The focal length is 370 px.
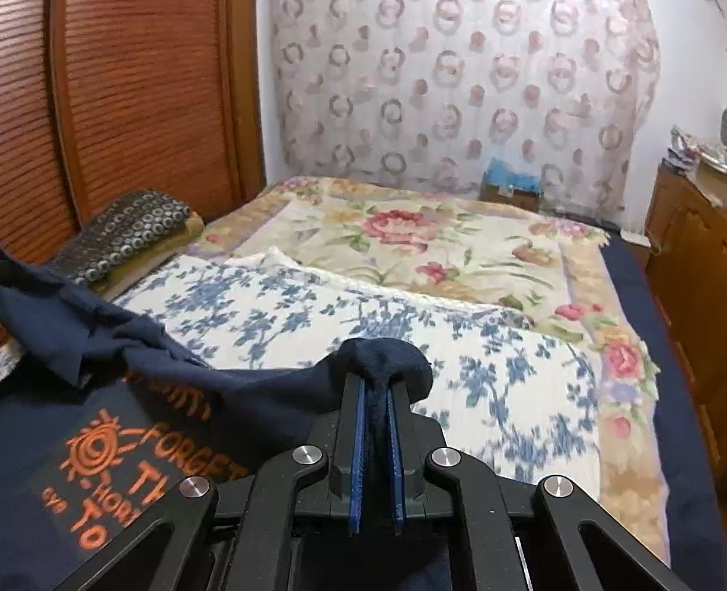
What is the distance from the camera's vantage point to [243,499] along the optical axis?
6.8 centimetres

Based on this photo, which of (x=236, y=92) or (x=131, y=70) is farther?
(x=236, y=92)

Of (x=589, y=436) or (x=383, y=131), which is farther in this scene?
(x=383, y=131)

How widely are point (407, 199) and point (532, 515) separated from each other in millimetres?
1446

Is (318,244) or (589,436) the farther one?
(318,244)

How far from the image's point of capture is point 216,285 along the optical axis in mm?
438

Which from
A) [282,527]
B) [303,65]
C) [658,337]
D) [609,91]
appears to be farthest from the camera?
[303,65]

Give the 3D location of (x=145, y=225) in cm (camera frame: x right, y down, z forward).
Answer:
(-30.2, -9.6, 43.5)

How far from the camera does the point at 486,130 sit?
1807 millimetres

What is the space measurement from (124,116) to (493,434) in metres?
1.168

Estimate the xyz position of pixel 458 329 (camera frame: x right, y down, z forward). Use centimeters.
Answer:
(9.7, 3.5, 36.7)

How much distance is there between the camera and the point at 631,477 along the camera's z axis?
431mm

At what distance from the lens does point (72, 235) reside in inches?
30.91

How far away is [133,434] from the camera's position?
25.0 cm

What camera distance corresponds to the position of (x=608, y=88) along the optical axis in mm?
1367

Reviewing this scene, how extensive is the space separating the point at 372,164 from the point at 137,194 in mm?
1829

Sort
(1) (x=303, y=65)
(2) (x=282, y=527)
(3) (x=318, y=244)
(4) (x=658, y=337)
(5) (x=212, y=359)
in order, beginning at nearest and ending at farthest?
(2) (x=282, y=527)
(5) (x=212, y=359)
(4) (x=658, y=337)
(3) (x=318, y=244)
(1) (x=303, y=65)

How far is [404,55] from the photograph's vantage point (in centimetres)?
171.8

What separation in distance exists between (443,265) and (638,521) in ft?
2.636

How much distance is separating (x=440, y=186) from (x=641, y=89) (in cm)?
136.7

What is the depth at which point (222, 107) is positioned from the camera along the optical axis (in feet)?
3.942

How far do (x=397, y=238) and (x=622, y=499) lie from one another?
3.117 feet

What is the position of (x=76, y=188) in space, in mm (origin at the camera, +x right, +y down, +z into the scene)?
(-779, -283, 732)
